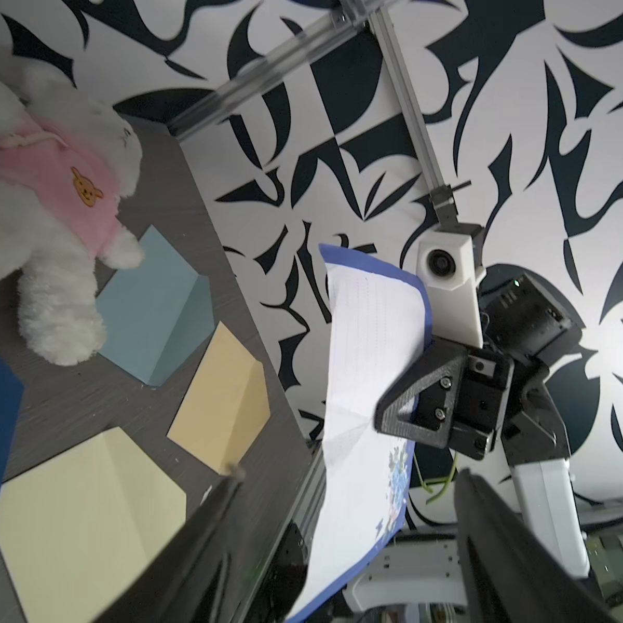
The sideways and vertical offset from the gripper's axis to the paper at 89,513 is 27.5cm left and 27.1cm down.
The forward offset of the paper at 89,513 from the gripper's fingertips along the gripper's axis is 17.3cm.
